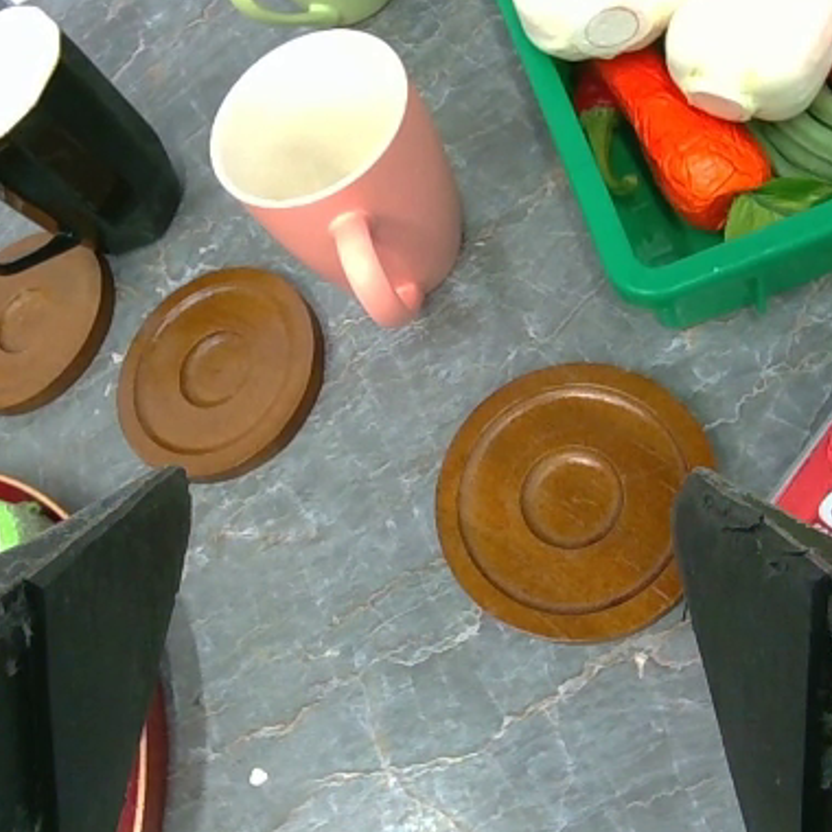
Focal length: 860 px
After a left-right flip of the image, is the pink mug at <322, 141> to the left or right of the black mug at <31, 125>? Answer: left
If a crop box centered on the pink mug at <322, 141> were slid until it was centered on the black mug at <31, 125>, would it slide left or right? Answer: left
